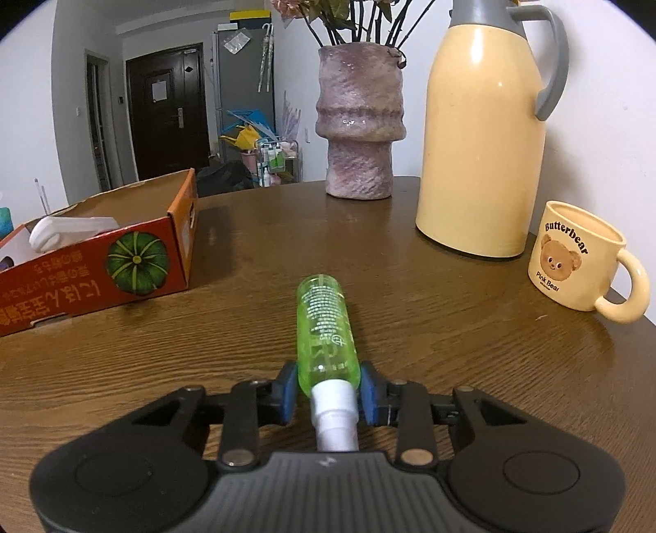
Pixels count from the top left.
**Question:** Assess if the spot at 568,249 is at a larger distance from the camera than the spot at 129,164.
(A) Yes
(B) No
**Answer:** B

**Question:** Assess if the spot at 181,82 is at a larger distance from the camera than the spot at 425,63.
(A) No
(B) Yes
**Answer:** B

**Question:** Assess if the spot at 139,85 is at a larger distance from the camera than the spot at 150,227.
(A) Yes
(B) No
**Answer:** A

**Question:** So how far away from us is the spot at 533,314 in this picture?
(A) 11.1 centimetres
(B) 41.8 centimetres
(C) 81.1 centimetres
(D) 21.5 centimetres
**Answer:** D

